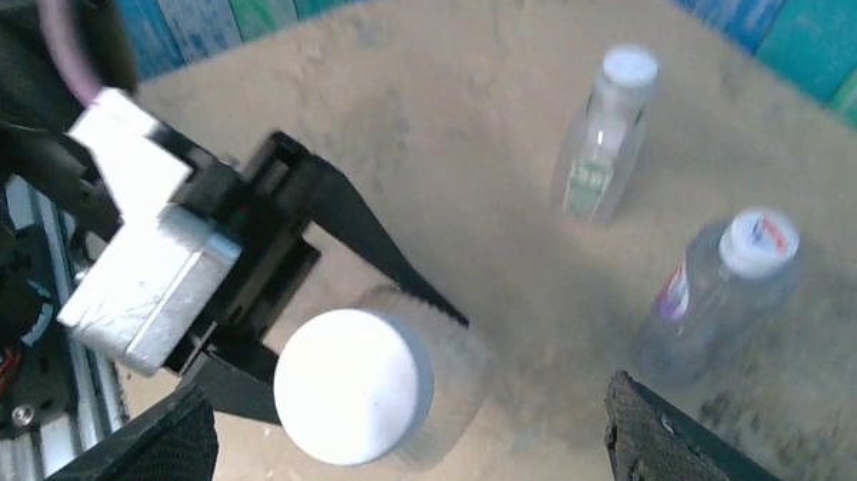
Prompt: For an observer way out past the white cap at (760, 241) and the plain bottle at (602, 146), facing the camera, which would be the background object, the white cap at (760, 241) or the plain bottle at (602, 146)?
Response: the white cap

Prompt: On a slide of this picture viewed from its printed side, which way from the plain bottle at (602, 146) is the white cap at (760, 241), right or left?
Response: right

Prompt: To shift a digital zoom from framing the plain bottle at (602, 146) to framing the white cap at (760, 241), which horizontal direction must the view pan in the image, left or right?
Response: right

